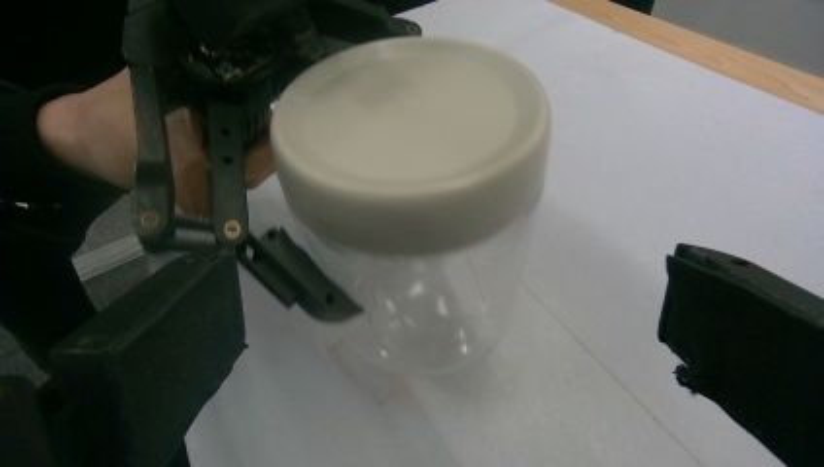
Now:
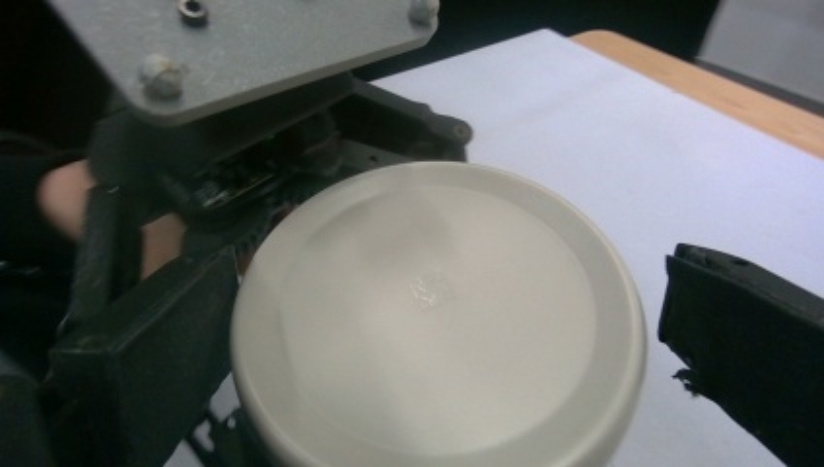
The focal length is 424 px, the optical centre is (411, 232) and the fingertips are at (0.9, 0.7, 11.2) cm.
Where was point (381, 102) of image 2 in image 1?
[346, 3]
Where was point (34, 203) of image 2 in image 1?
[36, 131]
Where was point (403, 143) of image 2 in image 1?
[367, 39]
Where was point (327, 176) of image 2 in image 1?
[313, 60]
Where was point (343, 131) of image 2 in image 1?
[319, 28]
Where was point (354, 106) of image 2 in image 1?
[325, 7]
